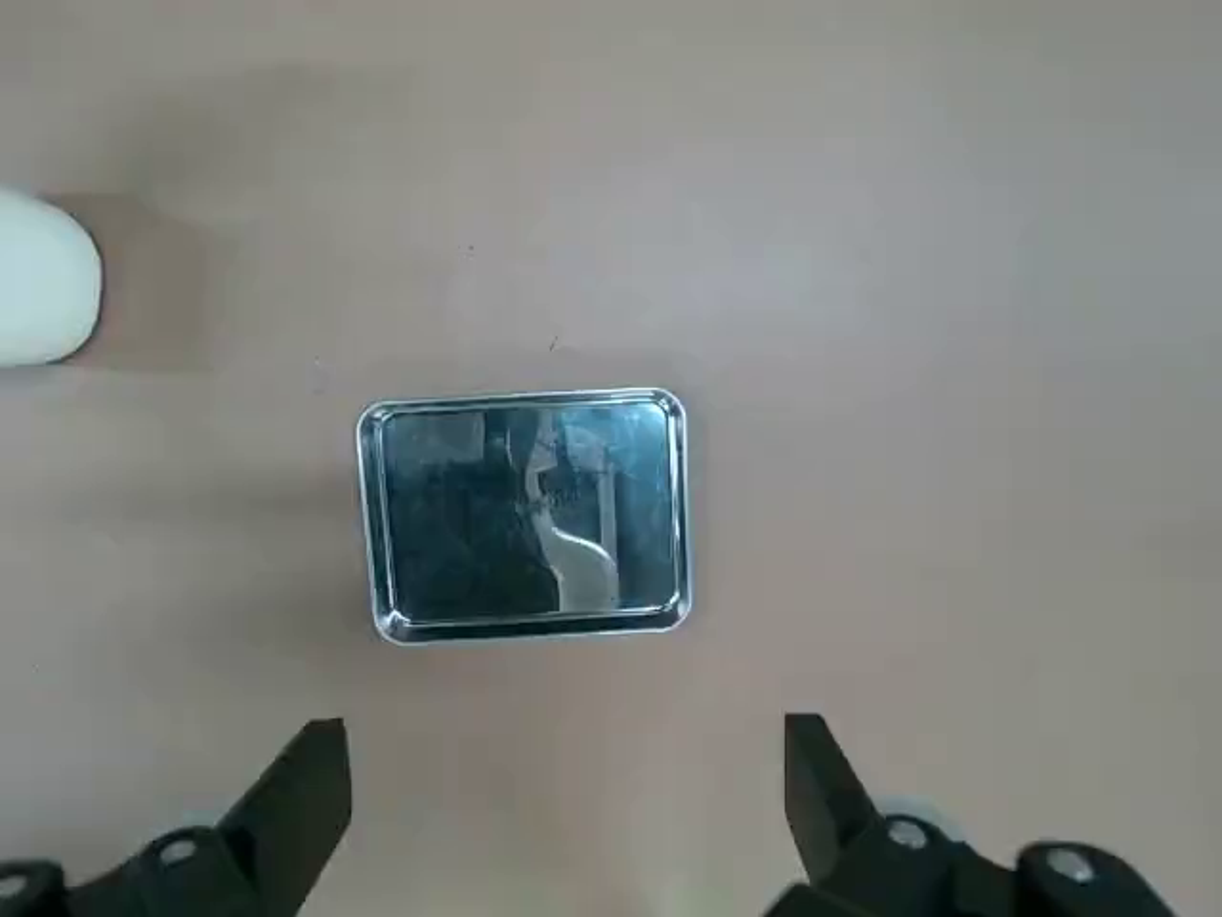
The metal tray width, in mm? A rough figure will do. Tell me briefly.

Probably around 267 millimeters.

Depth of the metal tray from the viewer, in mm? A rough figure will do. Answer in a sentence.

It's about 616 millimeters away.

